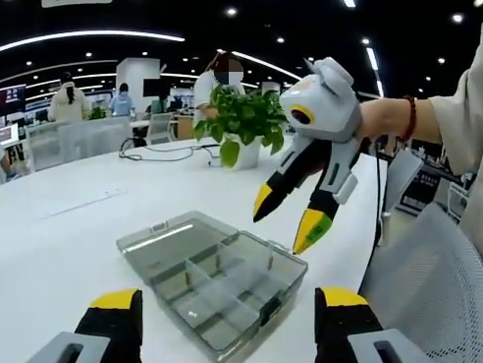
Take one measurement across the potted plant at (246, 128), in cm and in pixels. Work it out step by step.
True size ≈ 30.4 cm
Edges: (197, 123), (283, 133)
Size in the image = √((283 − 197)² + (133 − 123)²) = 87 px
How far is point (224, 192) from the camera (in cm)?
55.8
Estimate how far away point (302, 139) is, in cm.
23.9
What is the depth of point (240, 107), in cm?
65.8
